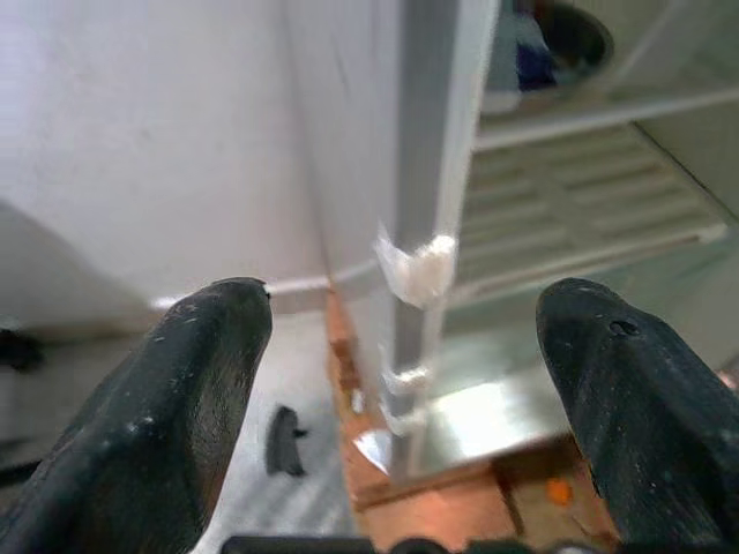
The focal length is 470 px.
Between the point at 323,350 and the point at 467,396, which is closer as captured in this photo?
the point at 467,396

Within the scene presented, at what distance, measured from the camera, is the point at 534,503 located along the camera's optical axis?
746 mm

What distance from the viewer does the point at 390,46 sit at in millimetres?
148

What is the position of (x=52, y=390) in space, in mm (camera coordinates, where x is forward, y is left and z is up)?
(876, 601, -209)

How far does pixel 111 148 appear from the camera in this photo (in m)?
0.637

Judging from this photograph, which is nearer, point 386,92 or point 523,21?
point 386,92

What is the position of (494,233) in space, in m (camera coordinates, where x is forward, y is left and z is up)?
(0.449, -0.115, 0.043)

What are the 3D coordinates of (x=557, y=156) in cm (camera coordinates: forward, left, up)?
(50.7, -19.8, 13.2)

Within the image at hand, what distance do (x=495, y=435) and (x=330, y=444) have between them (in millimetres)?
337

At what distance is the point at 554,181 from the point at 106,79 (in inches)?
21.14

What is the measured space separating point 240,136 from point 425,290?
50.9 centimetres

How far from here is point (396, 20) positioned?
0.456 feet

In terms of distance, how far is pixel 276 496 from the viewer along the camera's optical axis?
2.549ft

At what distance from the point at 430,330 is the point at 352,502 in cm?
53.8

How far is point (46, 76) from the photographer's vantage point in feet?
1.812

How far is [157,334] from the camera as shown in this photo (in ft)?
0.234

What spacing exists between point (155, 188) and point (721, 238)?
28.23 inches

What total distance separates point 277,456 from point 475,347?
45.4 cm

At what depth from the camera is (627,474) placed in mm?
72

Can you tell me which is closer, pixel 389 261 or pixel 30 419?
pixel 389 261

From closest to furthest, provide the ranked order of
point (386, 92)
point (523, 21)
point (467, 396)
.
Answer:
point (386, 92), point (523, 21), point (467, 396)

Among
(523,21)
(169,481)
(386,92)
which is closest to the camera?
(169,481)

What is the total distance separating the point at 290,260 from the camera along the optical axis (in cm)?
86.9
